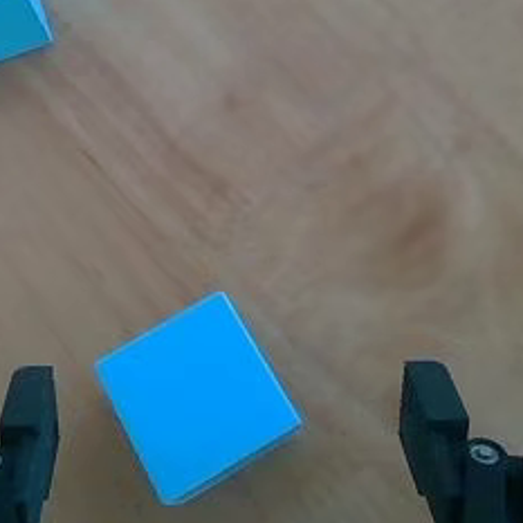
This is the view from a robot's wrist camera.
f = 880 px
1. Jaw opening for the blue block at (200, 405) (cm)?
Around 2.9 cm, I'd say.
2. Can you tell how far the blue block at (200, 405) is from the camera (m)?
It's 0.168 m away.
